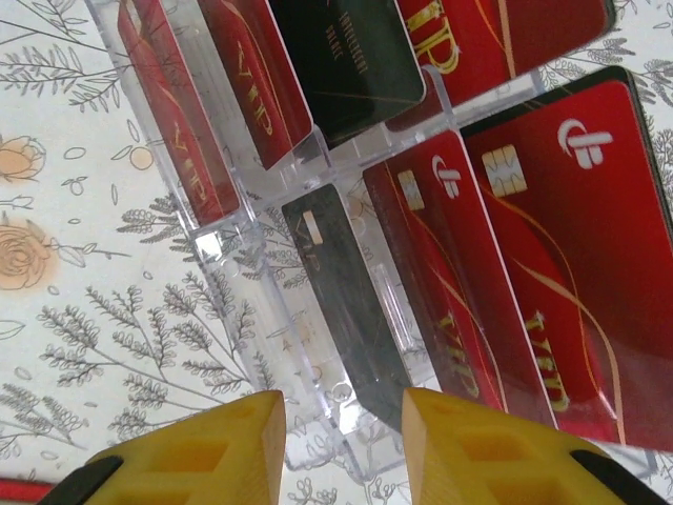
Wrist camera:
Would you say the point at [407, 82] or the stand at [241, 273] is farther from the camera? The stand at [241, 273]
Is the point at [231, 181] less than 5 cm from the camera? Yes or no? No
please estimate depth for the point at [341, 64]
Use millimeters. 105 mm
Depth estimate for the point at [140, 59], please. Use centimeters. 15.2 cm
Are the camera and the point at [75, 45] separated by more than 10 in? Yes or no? No
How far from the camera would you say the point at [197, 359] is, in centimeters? 17.9 cm
